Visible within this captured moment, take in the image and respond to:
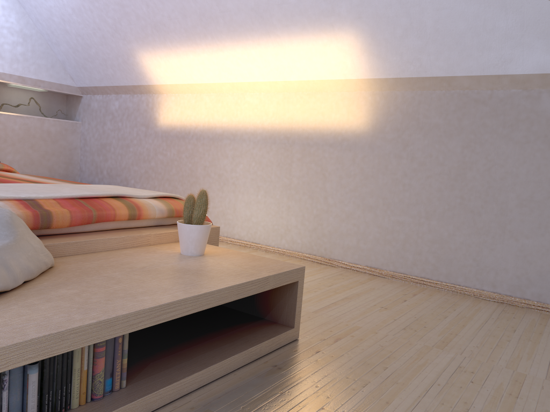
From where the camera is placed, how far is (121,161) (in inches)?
185

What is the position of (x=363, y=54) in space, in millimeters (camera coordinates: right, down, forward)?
(568, -966, 3042)

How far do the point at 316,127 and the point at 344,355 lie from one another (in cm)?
200

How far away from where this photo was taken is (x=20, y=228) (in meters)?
1.47

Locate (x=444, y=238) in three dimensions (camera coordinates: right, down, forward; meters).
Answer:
(1.06, 0.21, 2.98)

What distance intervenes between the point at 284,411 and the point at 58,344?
67cm

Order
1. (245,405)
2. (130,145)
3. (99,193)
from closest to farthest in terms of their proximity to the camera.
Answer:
(245,405) → (99,193) → (130,145)

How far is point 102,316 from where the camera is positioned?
116 cm

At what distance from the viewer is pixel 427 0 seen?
260 centimetres

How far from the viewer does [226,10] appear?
331cm

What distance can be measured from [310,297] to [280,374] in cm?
98

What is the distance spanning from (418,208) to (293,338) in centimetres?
152

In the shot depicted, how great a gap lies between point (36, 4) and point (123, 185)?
179 centimetres

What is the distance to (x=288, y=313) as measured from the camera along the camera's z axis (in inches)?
76.0

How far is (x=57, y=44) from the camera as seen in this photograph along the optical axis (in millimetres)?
4583

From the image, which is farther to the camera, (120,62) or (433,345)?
(120,62)

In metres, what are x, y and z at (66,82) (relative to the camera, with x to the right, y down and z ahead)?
(-2.13, -1.26, 4.87)

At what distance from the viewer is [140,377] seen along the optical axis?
139cm

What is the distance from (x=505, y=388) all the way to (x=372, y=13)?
2125 millimetres

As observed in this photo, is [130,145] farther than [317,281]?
Yes

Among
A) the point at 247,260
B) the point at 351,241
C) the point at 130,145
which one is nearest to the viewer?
the point at 247,260

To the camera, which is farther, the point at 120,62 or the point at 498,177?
the point at 120,62

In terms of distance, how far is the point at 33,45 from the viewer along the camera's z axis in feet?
14.9
